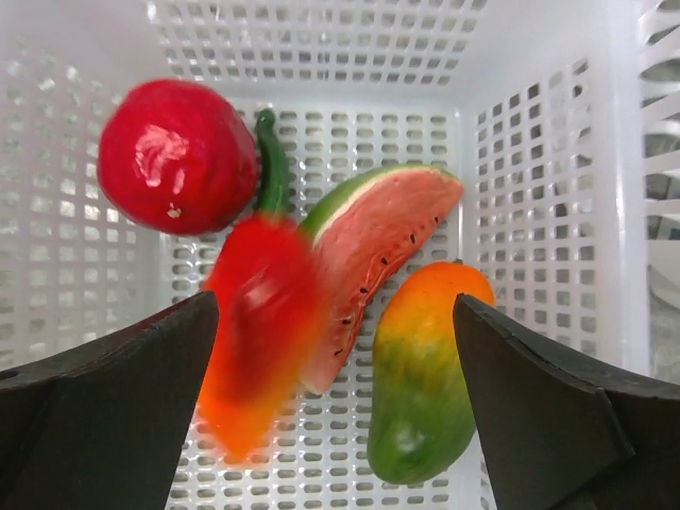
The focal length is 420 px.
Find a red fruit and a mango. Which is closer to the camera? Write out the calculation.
Red fruit: at (175, 154), depth: about 18.0 cm
Mango: at (425, 372), depth: about 20.1 cm
Comparison: 18.0 < 20.1
Closer to the camera: red fruit
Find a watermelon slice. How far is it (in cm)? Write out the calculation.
Location: (377, 244)
Edges: (304, 229), (381, 283)
Span in pixels = sqrt((381 - 304)^2 + (283 - 229)^2) = 94 px
Physical span: about 5.3 cm
Distance = focal length * physical span / span in pixels = 420 * 5.3 / 94 = 23.7 cm
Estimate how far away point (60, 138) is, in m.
0.181
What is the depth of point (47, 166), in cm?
17.5
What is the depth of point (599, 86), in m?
0.177
